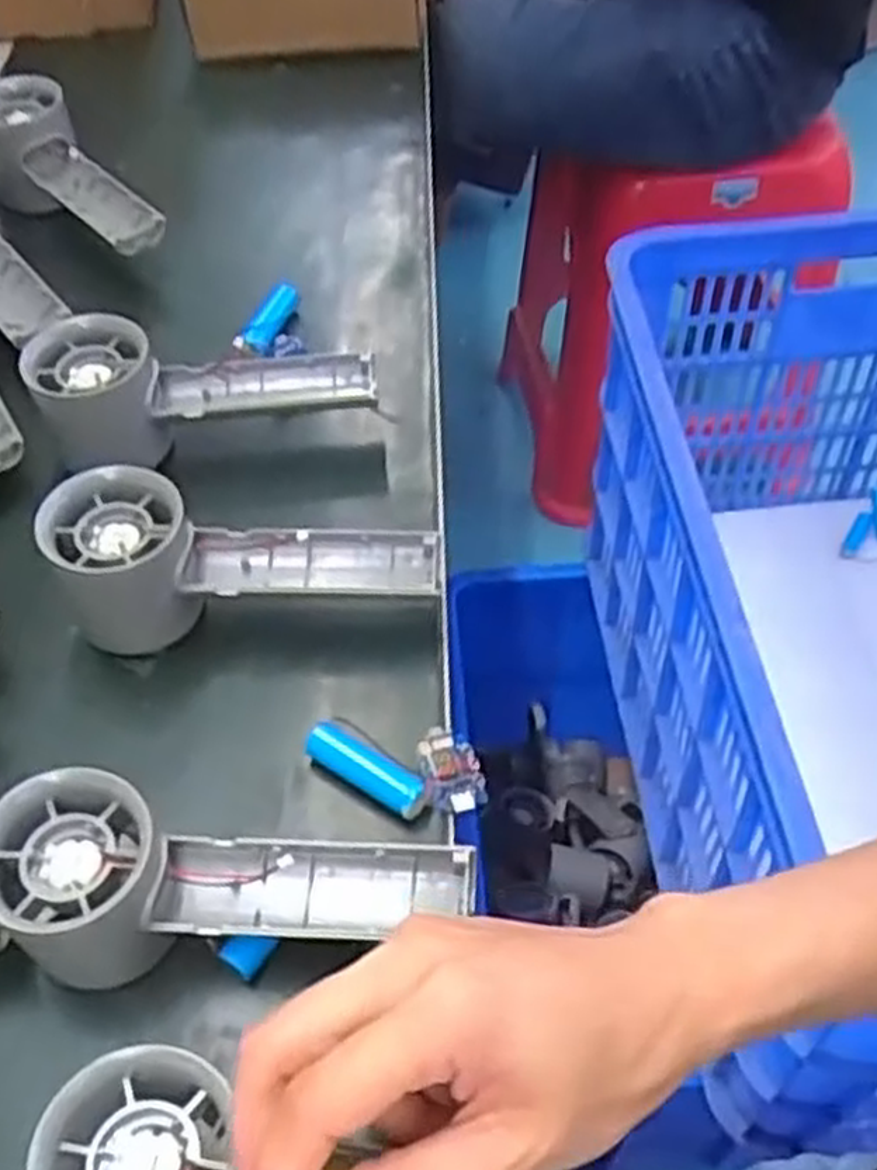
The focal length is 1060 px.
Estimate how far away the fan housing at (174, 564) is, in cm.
44.2
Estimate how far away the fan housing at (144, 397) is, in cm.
50.9
